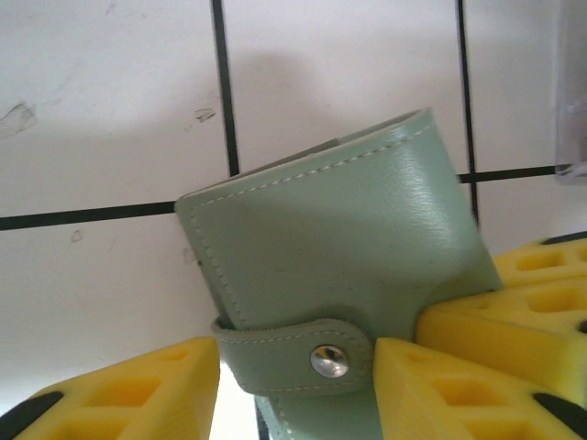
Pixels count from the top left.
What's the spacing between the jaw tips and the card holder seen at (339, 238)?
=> Roughly 3.4 centimeters
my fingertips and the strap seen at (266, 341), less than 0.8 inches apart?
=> Yes
